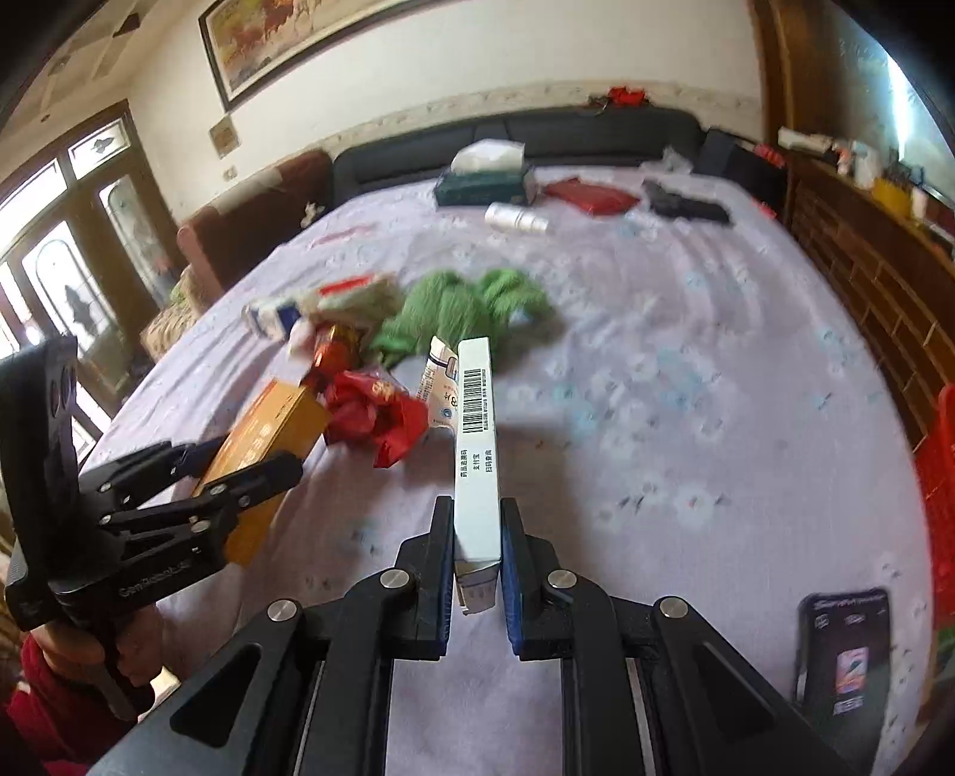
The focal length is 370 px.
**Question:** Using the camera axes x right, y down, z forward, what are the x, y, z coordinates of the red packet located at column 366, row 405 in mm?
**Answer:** (-55, -4, 187)

